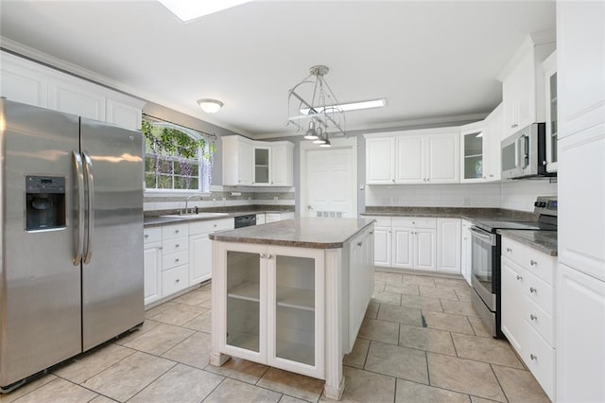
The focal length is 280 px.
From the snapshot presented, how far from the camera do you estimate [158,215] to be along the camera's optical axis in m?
3.67

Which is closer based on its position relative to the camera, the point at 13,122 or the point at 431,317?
the point at 13,122

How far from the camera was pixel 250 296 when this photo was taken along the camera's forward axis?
1859 millimetres

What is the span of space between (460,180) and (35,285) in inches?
186

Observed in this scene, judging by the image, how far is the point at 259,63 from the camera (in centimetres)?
269

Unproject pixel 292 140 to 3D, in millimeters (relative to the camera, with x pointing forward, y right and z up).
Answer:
(5648, -202, 1238)

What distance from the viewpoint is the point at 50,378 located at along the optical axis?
1.81 meters

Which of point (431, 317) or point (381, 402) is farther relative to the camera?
point (431, 317)

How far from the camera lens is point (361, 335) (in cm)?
239

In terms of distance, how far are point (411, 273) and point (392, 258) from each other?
377mm

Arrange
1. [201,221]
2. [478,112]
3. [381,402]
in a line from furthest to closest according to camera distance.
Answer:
1. [478,112]
2. [201,221]
3. [381,402]

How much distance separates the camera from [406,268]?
4.18 meters

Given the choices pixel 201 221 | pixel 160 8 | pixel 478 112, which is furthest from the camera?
pixel 478 112

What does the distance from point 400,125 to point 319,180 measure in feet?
5.75

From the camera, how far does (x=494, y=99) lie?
3684mm

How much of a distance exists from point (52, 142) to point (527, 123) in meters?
3.58

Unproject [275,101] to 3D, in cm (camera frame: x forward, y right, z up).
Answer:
(378, -37, 136)

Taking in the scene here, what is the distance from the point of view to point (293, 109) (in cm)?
418

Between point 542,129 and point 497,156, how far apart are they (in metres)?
1.24

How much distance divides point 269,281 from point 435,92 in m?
3.11

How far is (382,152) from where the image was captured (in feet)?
14.9

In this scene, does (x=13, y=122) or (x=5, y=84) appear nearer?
(x=13, y=122)

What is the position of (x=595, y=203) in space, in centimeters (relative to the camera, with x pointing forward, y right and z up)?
(114, 119, -1)
